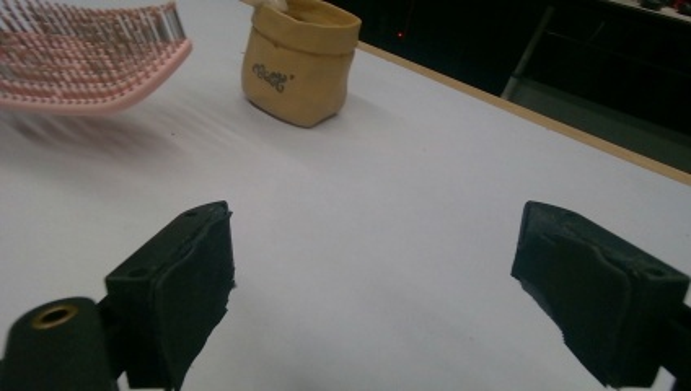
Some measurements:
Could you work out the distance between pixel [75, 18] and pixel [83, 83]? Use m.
approximately 0.041 m
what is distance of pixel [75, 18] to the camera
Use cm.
approximately 19.9 cm
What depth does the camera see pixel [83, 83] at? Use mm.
approximately 192 mm
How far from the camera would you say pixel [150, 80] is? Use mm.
approximately 189 mm
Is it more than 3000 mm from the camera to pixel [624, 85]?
no
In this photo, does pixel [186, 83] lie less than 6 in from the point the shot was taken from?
no
